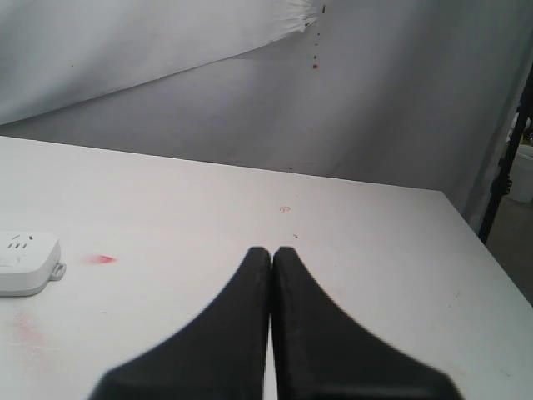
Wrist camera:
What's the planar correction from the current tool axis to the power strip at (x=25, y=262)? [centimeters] To center the power strip at (x=25, y=262) on the tool axis, the gripper moves 21.5 cm to the left and 12.4 cm down.
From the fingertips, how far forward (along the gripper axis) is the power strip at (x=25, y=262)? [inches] The approach-axis offset between the TCP and the power strip at (x=25, y=262) is 8.9 in.
